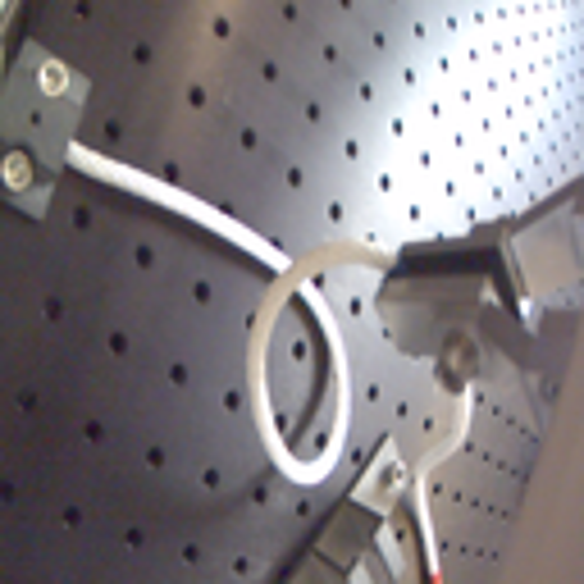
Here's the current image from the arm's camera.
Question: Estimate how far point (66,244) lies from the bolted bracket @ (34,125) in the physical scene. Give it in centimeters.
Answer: My estimate is 3.2 cm.

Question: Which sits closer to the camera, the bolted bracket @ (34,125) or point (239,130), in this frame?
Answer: Pretty sure it's the bolted bracket @ (34,125).

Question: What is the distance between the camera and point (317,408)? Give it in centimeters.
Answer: Around 21.1 cm.

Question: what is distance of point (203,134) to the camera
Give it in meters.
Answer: Approximately 0.172 m.

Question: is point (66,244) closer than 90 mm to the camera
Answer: no

